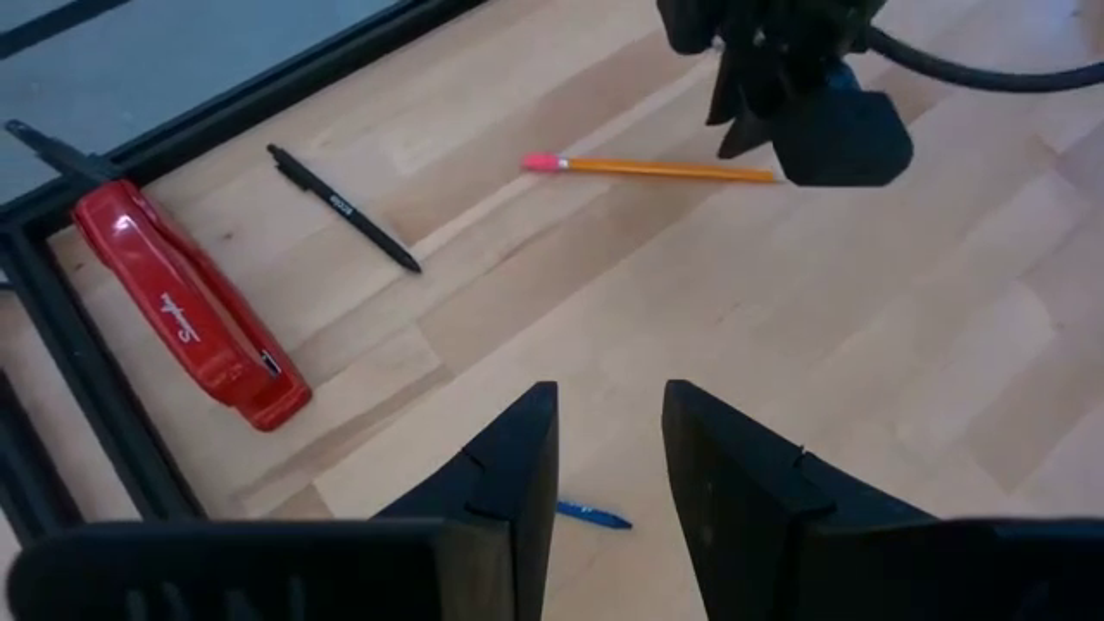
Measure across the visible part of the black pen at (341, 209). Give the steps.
Physical span ≈ 14.4 cm
Opposite edges: (267, 149), (419, 272)
Apparent span = sqrt((419 - 267)^2 + (272 - 149)^2) = 196 px
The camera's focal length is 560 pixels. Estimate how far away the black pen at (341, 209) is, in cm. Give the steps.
Distance from the camera = focal length * physical span / apparent span = 560 * 14.4 / 196 = 41.1 cm
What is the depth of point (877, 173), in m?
0.266
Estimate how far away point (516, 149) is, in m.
0.418
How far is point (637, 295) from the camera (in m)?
0.392
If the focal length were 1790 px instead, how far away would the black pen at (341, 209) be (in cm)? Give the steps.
Distance from the camera = focal length * physical span / apparent span = 1790 * 14.4 / 196 = 131.5 cm
